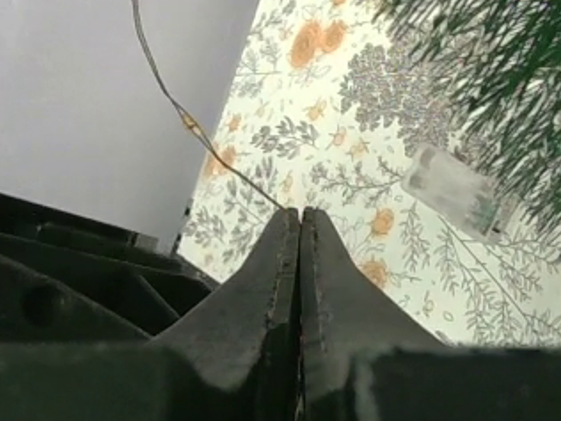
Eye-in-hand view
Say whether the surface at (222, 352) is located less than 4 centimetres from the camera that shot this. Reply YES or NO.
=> NO
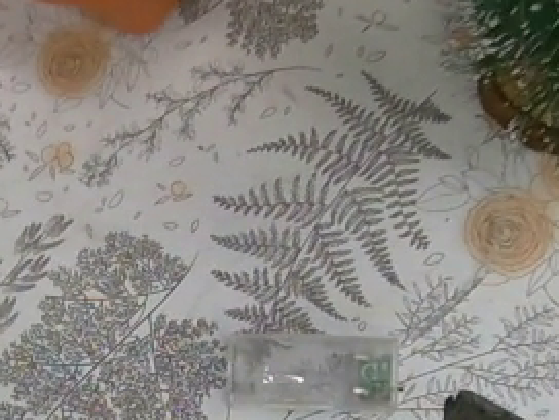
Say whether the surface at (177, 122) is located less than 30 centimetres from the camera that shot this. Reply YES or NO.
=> NO
